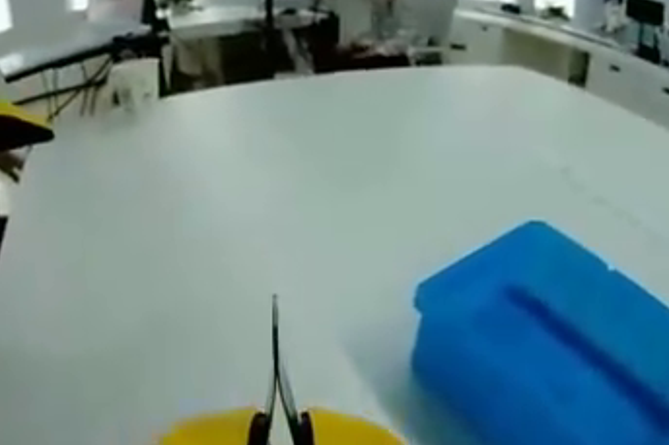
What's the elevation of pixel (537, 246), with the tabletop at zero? It's 40 millimetres up.
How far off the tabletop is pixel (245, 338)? Its height is 0 millimetres.
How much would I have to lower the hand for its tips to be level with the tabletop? The drop is 61 millimetres.
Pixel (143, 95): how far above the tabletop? It's 37 millimetres up.
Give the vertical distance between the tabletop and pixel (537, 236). Its height is 46 millimetres.
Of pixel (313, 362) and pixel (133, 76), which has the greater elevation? Pixel (133, 76) is higher.
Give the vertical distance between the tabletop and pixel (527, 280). It's 16 millimetres up.
